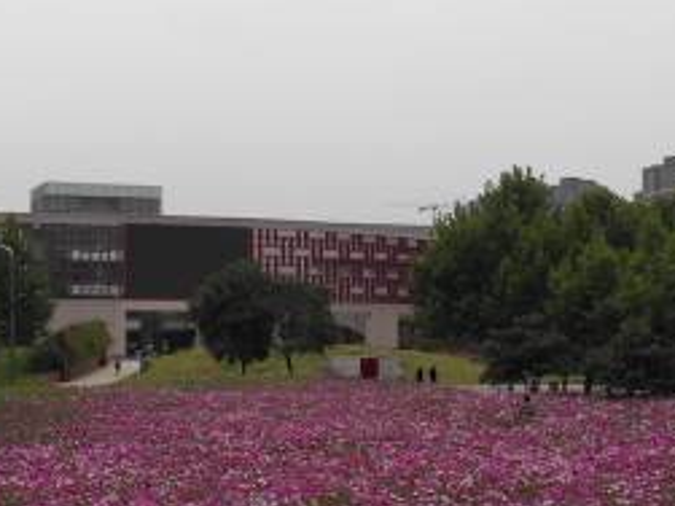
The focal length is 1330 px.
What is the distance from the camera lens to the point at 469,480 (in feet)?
67.4

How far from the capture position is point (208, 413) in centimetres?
3738

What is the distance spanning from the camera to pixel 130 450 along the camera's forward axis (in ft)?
87.0

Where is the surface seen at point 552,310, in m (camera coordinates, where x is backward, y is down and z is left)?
(-61.65, 2.70, -9.99)

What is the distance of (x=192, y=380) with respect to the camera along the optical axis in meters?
63.5

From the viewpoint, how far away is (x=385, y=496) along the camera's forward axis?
1897 cm

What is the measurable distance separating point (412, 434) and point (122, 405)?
1527 cm

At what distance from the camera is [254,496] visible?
63.2ft

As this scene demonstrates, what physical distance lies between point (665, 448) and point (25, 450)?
12738mm

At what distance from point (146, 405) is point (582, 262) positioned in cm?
2767

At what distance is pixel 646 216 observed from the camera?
75139 mm

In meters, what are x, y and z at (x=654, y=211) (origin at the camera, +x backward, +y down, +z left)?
(-79.32, -2.46, -18.93)

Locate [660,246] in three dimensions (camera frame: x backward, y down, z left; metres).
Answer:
(-64.58, -0.31, -15.69)

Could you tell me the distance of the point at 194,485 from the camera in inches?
814

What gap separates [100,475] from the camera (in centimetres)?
2214

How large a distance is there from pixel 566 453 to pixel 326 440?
5.51 meters

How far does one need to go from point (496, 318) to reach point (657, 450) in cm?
5300

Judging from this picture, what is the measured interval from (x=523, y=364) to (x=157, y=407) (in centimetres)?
2003
